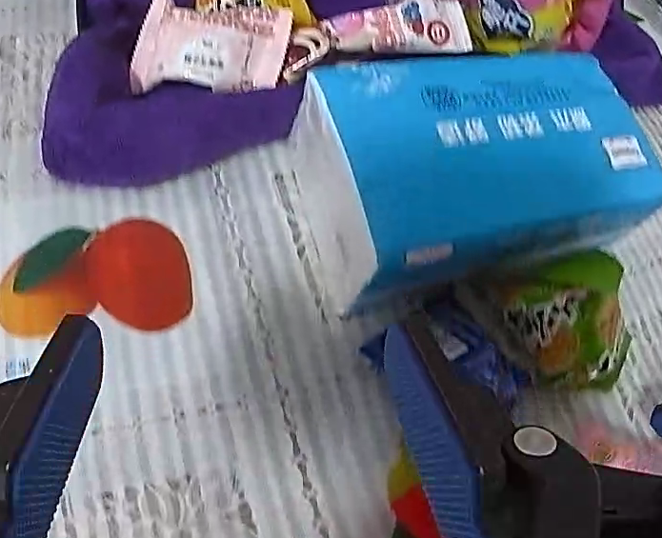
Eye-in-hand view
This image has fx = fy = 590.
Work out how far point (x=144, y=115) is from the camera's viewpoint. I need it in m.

Its depth is about 0.222 metres.

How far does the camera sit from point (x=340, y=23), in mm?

It's about 270 millimetres away.

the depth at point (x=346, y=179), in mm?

It's about 207 millimetres away.

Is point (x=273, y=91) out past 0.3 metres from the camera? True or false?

false

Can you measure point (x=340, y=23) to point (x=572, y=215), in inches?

I'd say 5.7 inches.

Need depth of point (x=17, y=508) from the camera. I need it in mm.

It's 68 millimetres away.

